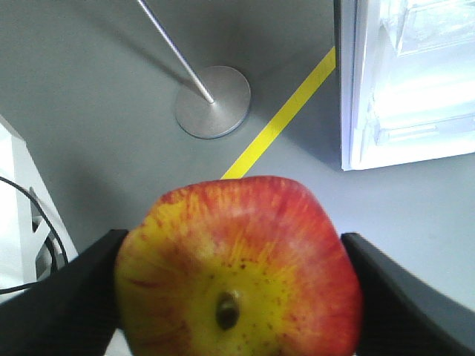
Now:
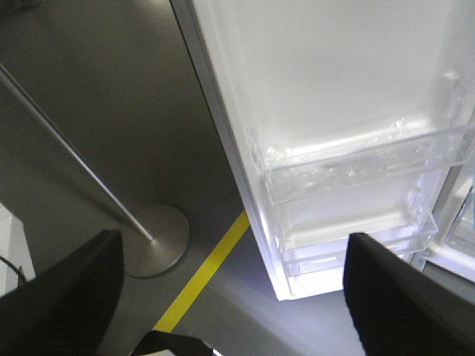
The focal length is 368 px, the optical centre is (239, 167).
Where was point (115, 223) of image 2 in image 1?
[175, 84]
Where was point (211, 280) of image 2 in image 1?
[272, 145]
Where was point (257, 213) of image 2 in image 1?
[359, 68]
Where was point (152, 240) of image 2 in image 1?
[213, 103]
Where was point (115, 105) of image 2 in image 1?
out of view
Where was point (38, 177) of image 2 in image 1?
[94, 30]
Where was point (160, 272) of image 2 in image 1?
[221, 134]
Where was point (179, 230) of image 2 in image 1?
[241, 94]
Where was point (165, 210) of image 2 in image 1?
[225, 72]
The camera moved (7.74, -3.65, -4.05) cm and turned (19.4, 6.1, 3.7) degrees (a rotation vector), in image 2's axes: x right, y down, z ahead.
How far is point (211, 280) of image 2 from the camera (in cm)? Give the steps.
Match in image 1: (272, 145)
Lens distortion: small
Without the rotation = (272, 145) rotated by (-19.4, -6.1, -3.7) degrees = (235, 271)
Shift in x = 235 - 211 = 24 px
Pixels from centre = 235 - 239 = -4 px
Depth = (focal length * move right - pixels from centre * move ahead) / shift = (368 * 7.74 - (-4) * (-4.05)) / 24 = (2848.32 - 16.2) / 24 = 2832.12 / 24 = 118.0 cm
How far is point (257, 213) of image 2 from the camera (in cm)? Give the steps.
Match in image 1: (359, 68)
Lens distortion: small
Without the rotation = (359, 68) rotated by (-19.4, -6.1, -3.7) degrees = (311, 190)
Shift in x = 311 - 257 = 54 px
Pixels from centre = 311 - 239 = 72 px
Depth = (focal length * move right - pixels from centre * move ahead) / shift = (368 * 7.74 - 72 * (-4.05)) / 54 = (2848.32 - (-291.6)) / 54 = 3139.92 / 54 = 58.1 cm
